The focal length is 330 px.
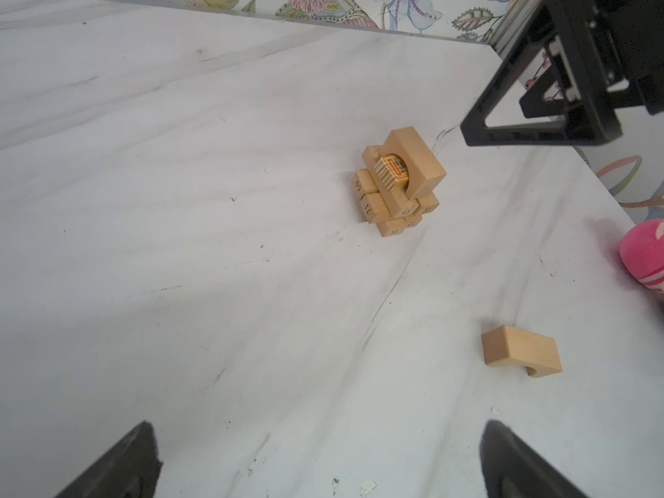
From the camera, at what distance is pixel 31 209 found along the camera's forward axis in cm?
24.1

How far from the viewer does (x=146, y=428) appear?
88mm

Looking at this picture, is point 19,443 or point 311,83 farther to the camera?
point 311,83

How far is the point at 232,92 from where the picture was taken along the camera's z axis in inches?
14.75

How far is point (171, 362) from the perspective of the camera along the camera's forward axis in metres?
0.23

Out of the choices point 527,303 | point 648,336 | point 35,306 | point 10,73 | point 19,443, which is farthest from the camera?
point 648,336

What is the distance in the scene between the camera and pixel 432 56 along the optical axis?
59.1 centimetres

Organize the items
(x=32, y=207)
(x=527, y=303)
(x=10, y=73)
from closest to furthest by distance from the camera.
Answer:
(x=32, y=207), (x=10, y=73), (x=527, y=303)

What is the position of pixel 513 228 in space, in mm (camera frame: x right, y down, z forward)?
(232, -24, 432)

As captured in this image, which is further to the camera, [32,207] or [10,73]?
[10,73]

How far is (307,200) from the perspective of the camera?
13.30 inches

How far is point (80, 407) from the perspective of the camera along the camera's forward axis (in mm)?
197

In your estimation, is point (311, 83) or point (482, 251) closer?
point (482, 251)

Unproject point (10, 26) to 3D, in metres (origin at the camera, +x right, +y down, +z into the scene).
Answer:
(-0.315, -0.203, 0.312)

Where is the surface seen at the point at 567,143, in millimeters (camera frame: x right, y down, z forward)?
(115, -48, 167)

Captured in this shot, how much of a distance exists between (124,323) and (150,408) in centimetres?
5.9

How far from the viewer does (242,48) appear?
0.42 metres

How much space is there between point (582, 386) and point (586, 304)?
107 mm

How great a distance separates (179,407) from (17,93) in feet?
0.97

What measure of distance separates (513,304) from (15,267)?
0.45 m

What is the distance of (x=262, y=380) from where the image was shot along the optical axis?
0.24 meters

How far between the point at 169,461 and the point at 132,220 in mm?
171

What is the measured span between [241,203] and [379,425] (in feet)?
0.70
